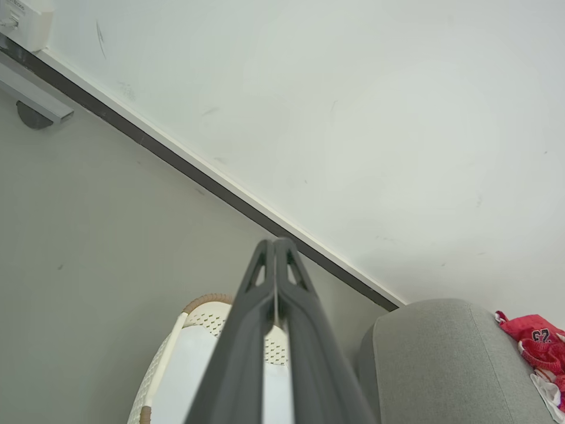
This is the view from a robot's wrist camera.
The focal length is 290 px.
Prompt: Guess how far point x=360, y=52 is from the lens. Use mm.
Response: Roughly 559 mm from the viewpoint.

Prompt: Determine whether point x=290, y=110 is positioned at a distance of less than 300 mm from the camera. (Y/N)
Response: N

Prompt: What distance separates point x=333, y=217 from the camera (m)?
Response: 0.799 m, roughly.

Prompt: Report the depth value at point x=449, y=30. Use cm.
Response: The camera is 52.1 cm from point x=449, y=30.

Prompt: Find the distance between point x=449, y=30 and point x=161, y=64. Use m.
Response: It's about 0.563 m.

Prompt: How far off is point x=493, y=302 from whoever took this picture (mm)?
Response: That's 922 mm.

